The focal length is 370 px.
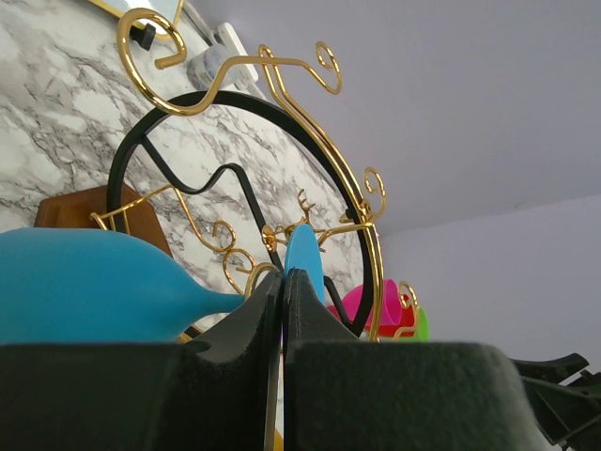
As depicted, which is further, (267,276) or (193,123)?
(193,123)

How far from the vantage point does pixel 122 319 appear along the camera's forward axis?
0.161 metres

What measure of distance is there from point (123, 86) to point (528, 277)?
944mm

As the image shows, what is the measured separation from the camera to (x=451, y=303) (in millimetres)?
971

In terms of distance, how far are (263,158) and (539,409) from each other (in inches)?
21.75

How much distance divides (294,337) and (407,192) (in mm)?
950

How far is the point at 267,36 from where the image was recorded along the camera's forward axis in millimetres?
635

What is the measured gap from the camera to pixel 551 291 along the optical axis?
85.9 centimetres

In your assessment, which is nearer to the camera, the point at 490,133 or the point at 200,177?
the point at 200,177

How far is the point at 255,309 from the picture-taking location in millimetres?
99

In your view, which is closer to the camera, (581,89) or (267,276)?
(267,276)

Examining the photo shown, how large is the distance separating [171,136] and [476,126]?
605mm

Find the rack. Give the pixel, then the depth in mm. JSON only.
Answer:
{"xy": [319, 160], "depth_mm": 262}

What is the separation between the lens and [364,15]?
58.8cm

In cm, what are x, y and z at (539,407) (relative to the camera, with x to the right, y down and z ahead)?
(26.0, 19.5, 40.2)

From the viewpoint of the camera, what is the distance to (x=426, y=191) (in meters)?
0.967

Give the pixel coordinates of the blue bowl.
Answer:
[84, 282]

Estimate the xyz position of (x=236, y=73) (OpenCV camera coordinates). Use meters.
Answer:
(-0.118, -0.272, 0.637)

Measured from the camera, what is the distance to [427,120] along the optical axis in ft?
2.496
